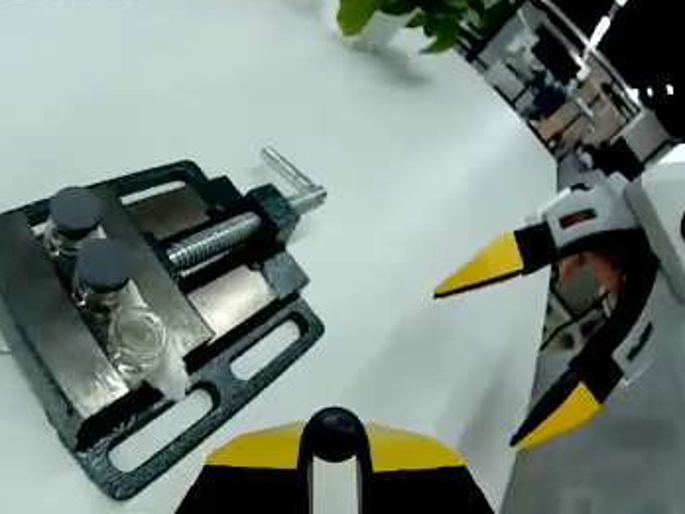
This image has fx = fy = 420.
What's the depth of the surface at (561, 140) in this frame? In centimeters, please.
Somewhere near 467.6 cm.
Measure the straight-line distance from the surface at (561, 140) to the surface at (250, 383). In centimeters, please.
Straight line: 554.5 cm.
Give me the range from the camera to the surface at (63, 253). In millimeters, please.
The camera is 119 mm from the surface at (63, 253).
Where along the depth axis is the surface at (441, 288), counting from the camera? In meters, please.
It's 0.200 m away.
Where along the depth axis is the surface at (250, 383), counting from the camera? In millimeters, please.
That's 187 mm.
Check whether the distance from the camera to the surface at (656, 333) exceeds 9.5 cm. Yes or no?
yes
